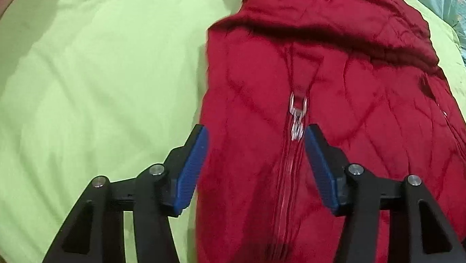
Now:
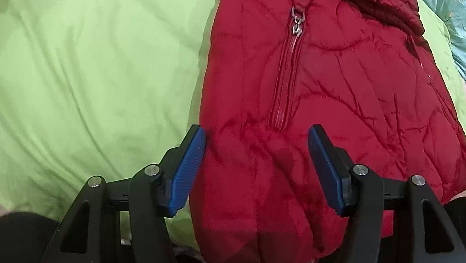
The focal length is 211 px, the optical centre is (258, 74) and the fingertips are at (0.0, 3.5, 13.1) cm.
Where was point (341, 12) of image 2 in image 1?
[349, 77]
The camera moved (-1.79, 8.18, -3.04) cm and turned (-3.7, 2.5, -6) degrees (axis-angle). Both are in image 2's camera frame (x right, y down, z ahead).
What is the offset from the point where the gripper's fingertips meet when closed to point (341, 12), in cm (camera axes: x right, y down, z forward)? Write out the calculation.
Match in image 1: (349, 77)
Lens distortion: too large to triangulate
Estimated depth ≈ 26.0 cm
Right of the camera ≈ 11.3 cm
Down from the camera ≈ -8.2 cm
From the fingertips = (right, down, depth) − fingertips = (11.3, -8.2, 26.0) − (0.0, 3.5, 13.1) = (11.3, -11.7, 12.9) cm
If I closed now, would that point be between the fingertips? no
